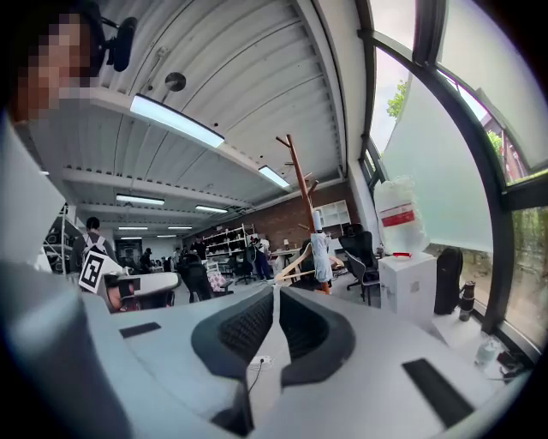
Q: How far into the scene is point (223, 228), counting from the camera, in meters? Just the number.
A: 4.925
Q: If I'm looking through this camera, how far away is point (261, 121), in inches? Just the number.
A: 66.2
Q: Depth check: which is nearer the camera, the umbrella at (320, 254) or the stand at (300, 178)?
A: umbrella
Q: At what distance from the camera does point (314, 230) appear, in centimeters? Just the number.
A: 60.2
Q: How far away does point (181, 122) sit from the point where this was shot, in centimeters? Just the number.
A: 103.0
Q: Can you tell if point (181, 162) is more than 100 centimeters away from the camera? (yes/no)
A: yes
